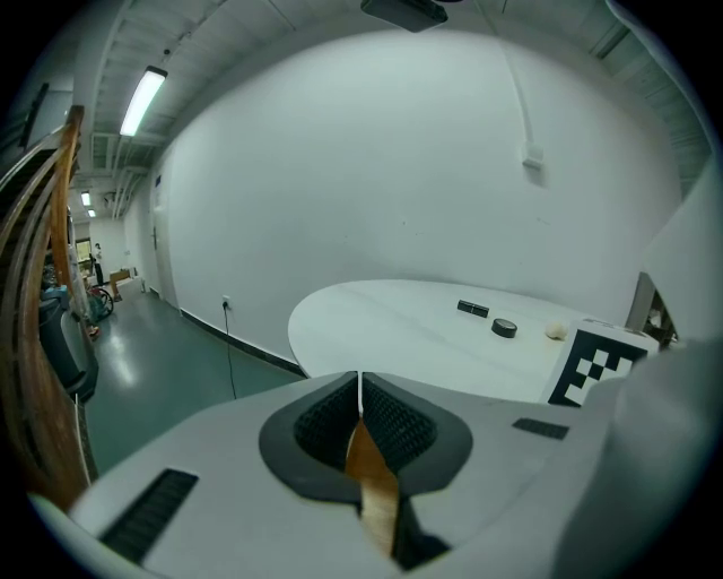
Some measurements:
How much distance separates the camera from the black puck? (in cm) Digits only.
25.8
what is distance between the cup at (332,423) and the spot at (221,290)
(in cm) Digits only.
Can't see any cup
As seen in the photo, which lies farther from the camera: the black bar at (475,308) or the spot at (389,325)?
black bar at (475,308)
